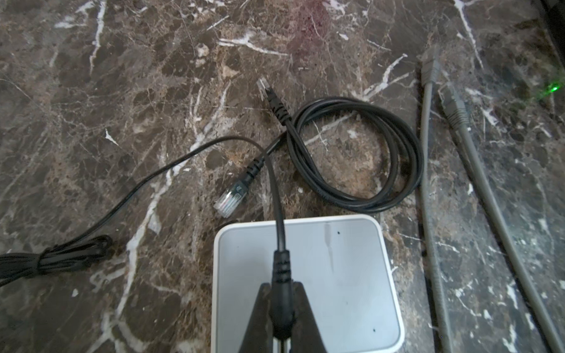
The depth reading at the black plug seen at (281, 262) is 2.9 inches.
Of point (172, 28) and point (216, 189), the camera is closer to point (216, 189).
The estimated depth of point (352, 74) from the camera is 8.1 inches.
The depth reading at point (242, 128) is 6.9 inches.
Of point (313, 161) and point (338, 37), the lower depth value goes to point (313, 161).
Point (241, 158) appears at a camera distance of 6.5 inches.
